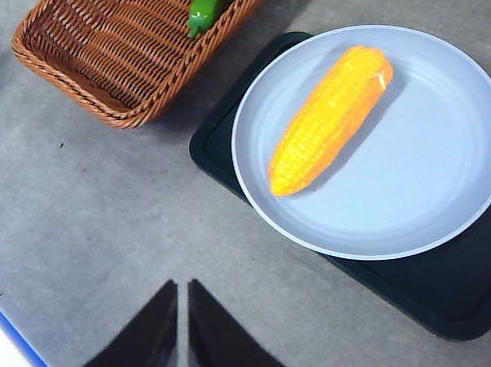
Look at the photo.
- Does the yellow-orange ridged toy corn cob seen at <331, 119> measure less than 9 centimetres from side to side? Return a boolean.
- True
- How long is the yellow-orange ridged toy corn cob seen at <331, 119> please? Give it in cm. Don't use digits.
- Thirteen centimetres
- I'd like the distance from the camera to the round light-blue plastic plate seen at <423, 196>. Give it in cm. Don't use digits.
- Thirty-four centimetres
- Depth to the yellow-orange ridged toy corn cob seen at <331, 119>, please. Give it in cm. Don't use digits.
- Thirty-four centimetres
